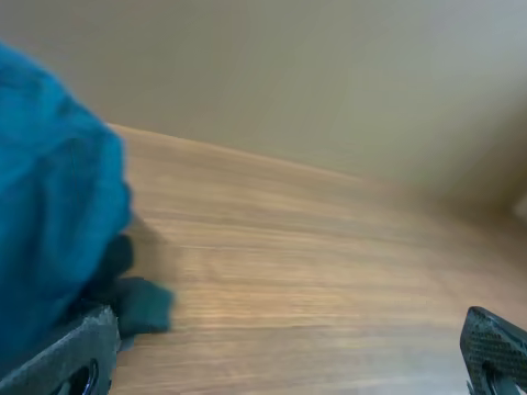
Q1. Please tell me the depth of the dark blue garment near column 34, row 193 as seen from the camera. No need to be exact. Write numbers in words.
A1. Eighteen centimetres.

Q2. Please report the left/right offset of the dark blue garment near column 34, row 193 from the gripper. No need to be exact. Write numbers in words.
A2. Thirteen centimetres to the left.

